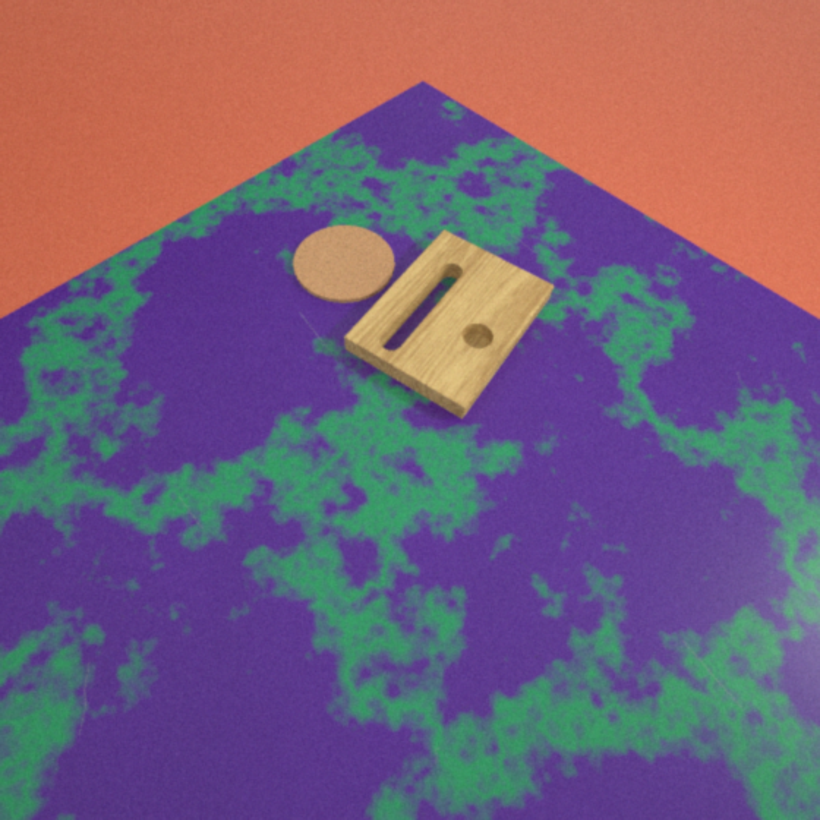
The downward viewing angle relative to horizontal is 60°.
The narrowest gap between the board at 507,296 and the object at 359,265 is 1.2 centimetres.
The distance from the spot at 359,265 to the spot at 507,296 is 12.8 centimetres.
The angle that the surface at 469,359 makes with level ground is 0°.
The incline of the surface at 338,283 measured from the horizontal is 0°.
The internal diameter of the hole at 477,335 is 2.4 centimetres.
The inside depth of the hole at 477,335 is 1.3 centimetres.
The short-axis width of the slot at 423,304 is 1.8 centimetres.
